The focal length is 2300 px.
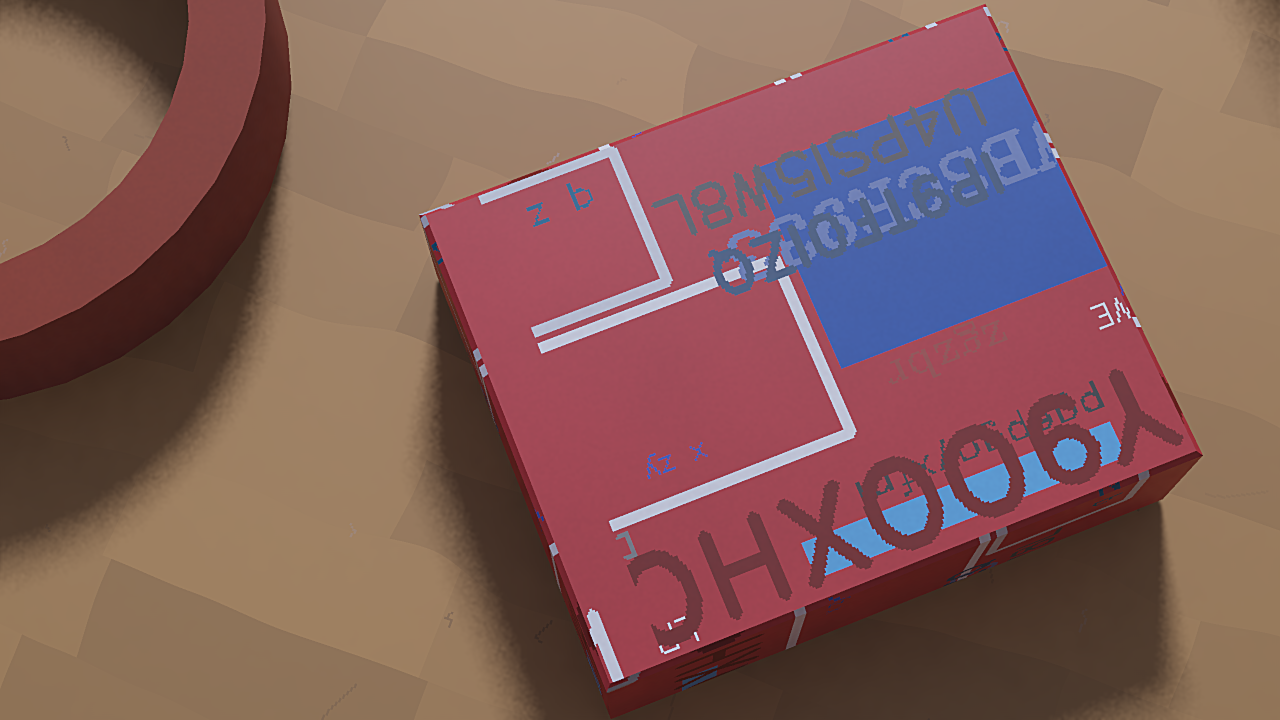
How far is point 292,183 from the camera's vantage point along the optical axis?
346 mm

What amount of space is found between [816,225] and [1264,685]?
0.297ft

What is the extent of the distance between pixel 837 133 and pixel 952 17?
0.95 inches

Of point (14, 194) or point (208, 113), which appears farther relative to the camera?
point (14, 194)

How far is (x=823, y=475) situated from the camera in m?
0.30

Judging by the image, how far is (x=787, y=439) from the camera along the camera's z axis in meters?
0.31

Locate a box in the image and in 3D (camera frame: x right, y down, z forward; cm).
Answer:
(805, 357), at (2.2, 0.0, 30.9)

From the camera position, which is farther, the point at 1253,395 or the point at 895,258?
the point at 1253,395

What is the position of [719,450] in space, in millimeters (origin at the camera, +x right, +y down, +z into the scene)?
(11, 12, 306)

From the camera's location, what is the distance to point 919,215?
315mm

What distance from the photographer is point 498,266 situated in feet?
1.03

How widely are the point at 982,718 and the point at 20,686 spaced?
135 millimetres

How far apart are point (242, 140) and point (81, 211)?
35mm

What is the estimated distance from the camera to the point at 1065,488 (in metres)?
0.30

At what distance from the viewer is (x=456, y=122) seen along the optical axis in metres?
0.35

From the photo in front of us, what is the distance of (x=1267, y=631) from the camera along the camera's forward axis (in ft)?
1.07

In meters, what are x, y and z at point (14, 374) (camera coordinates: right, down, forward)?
(-0.089, 0.002, 0.328)
